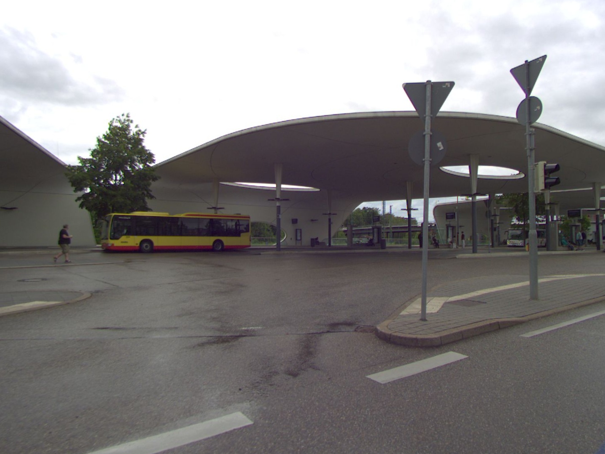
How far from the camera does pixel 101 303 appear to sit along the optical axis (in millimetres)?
8464

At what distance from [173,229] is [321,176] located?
48.2 feet

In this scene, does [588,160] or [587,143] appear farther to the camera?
[588,160]

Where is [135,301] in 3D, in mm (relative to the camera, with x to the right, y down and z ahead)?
(-3614, 1534, 8916)

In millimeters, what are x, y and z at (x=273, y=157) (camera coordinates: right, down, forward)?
(-2070, -4840, 30056)

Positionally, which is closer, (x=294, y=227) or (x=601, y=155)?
(x=601, y=155)

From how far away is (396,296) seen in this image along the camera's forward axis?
9.56 m

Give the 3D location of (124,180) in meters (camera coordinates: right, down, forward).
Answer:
(-13.96, -3.54, 32.33)

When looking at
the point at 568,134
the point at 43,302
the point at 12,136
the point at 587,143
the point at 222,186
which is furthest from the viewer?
the point at 222,186

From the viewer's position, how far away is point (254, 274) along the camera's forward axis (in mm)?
14483

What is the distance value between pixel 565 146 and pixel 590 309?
2588 cm

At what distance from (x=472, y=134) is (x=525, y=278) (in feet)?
51.0

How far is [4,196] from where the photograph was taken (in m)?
38.0

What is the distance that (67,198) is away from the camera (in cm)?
4115

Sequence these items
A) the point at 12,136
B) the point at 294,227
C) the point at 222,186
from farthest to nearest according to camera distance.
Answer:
the point at 294,227
the point at 222,186
the point at 12,136

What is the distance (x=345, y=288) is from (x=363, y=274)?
3.55m

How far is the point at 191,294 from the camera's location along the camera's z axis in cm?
985

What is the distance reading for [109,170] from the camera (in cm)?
3222

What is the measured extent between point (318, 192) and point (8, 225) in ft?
113

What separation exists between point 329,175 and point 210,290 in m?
29.2

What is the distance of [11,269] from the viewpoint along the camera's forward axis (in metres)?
16.0

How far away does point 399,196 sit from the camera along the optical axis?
186ft

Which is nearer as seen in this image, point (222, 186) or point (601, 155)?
point (601, 155)
